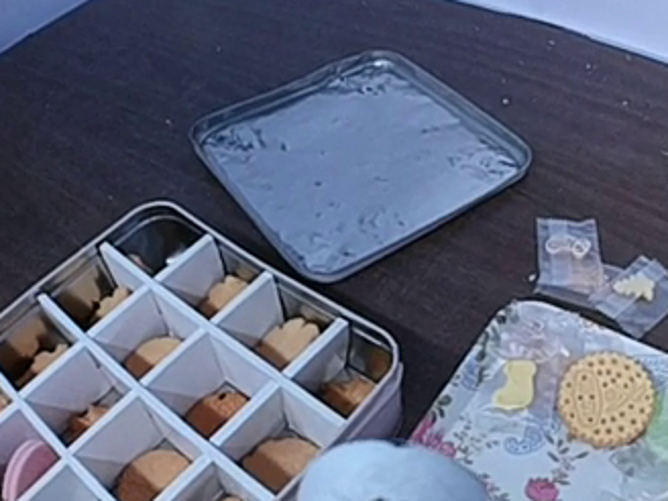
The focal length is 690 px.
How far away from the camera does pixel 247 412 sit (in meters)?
0.294

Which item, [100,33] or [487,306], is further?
[100,33]

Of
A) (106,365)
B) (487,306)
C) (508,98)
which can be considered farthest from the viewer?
(508,98)

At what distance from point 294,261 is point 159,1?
1.401ft

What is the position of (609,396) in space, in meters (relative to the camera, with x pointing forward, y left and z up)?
(0.309, -0.131, -0.071)

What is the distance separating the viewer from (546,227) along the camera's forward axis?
1.374ft

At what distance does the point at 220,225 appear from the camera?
0.449 m

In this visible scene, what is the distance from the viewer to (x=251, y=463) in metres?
0.307

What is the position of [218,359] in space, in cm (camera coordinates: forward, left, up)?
(33.7, 5.7, -5.4)

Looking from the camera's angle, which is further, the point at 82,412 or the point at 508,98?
the point at 508,98

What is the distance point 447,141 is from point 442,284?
0.130m

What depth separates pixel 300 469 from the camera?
301 millimetres

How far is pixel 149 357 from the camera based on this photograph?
1.155 ft

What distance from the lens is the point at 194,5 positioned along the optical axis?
0.680 metres

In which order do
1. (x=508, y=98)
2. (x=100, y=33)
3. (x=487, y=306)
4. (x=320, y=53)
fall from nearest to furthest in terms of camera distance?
(x=487, y=306)
(x=508, y=98)
(x=320, y=53)
(x=100, y=33)

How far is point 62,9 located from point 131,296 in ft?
1.839

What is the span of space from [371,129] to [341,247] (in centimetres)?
11.9

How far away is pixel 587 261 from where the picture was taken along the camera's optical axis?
0.392m

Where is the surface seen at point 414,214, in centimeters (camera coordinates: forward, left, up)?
(43.4, -5.1, 2.2)

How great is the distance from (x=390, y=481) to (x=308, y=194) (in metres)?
0.390

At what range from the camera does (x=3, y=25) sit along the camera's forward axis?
2.274ft

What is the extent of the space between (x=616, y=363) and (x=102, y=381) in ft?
0.848

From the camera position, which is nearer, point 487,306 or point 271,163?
point 487,306
